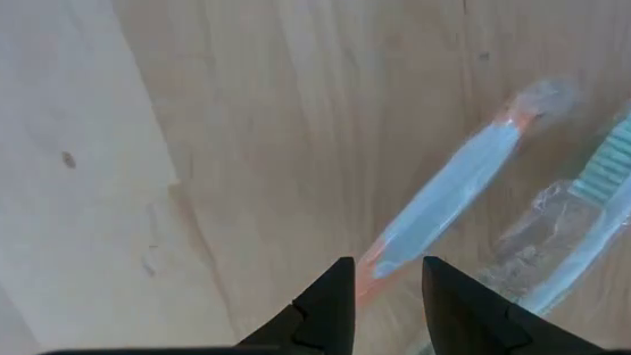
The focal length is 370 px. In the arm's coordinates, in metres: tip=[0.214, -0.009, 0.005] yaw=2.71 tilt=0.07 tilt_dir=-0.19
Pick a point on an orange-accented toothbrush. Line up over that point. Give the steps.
Orange-accented toothbrush: pixel (447, 201)
Where the gripper would land: (385, 243)
Gap right in the image ≈ 0.019 m
Gap up in the image ≈ 0.016 m
Image right, in the arm's axes = (cos(yaw), sin(yaw)) = (cos(2.71), sin(2.71)) = (-0.908, 0.418)
Image up, in the arm's axes = (-sin(yaw), cos(yaw)) = (-0.418, -0.908)
Move = gap right × image right + gap up × image up = 0.019 × (-0.908, 0.418) + 0.016 × (-0.418, -0.908) = (-0.024, -0.007) m
Target = tip + move = (0.214, -0.009) + (-0.024, -0.007) = (0.190, -0.016) m
Length of the move = √((-0.024)² + (-0.007)²) = 0.025 m
Lined up already (within 0.02 m)? 0.025 ≥ 0.02, so no
